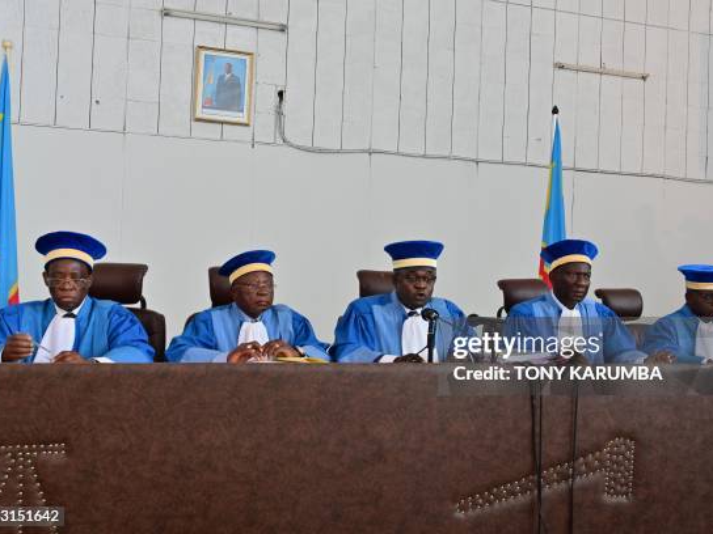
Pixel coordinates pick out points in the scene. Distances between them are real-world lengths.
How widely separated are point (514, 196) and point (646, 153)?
1.26m

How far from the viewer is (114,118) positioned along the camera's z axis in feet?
17.3

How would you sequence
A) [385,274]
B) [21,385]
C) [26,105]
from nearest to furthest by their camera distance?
[21,385]
[385,274]
[26,105]

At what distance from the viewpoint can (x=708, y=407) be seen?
1347 millimetres

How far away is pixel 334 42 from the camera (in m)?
5.74

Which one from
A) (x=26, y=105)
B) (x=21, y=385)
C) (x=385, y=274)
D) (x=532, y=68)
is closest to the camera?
(x=21, y=385)

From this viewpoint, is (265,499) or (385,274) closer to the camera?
(265,499)

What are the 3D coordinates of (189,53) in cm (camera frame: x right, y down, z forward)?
(-115, -148, 544)

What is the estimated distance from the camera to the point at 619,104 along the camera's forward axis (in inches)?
252

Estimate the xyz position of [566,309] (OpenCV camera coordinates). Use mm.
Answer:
(926, 188, 3448)

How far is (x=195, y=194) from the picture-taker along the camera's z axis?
5.45 metres

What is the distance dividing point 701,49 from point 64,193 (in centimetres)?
524

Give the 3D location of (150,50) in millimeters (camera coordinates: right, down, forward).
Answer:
(-1401, -1472, 5349)

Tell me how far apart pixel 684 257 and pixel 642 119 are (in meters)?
1.20

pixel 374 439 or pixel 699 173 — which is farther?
pixel 699 173

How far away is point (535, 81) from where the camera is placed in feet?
20.3

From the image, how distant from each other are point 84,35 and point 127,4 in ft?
1.19

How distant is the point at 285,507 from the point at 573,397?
510mm

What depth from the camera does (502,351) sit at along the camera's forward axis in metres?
1.31

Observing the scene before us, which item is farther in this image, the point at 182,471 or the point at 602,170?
the point at 602,170

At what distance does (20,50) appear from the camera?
512 cm

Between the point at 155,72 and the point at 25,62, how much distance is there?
81 cm

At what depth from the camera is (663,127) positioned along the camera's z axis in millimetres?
6494
